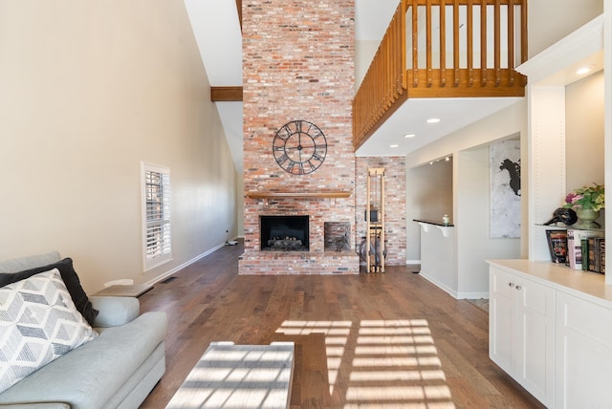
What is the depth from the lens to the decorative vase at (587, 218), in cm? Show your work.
Edges: (574, 226), (601, 226)
True size parallel to the image plane ~ 19.5 cm
Size in pixels = 601 - 574 = 27 px
Focal length ~ 290 px
Depth = focal length * true size / size in pixels = 290 * 19.5 / 27 = 209.4 cm
